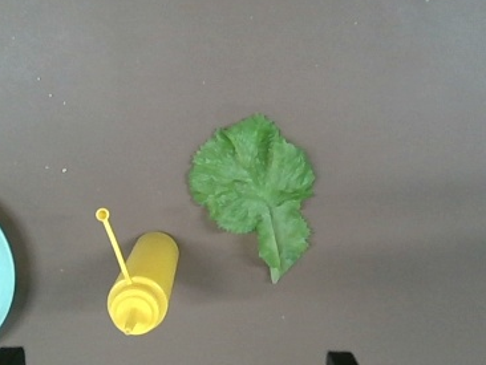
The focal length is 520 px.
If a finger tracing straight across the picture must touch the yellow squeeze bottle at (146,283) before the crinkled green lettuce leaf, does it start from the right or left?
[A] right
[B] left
B

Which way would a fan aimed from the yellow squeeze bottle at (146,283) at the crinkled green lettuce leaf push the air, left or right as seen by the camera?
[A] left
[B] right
B

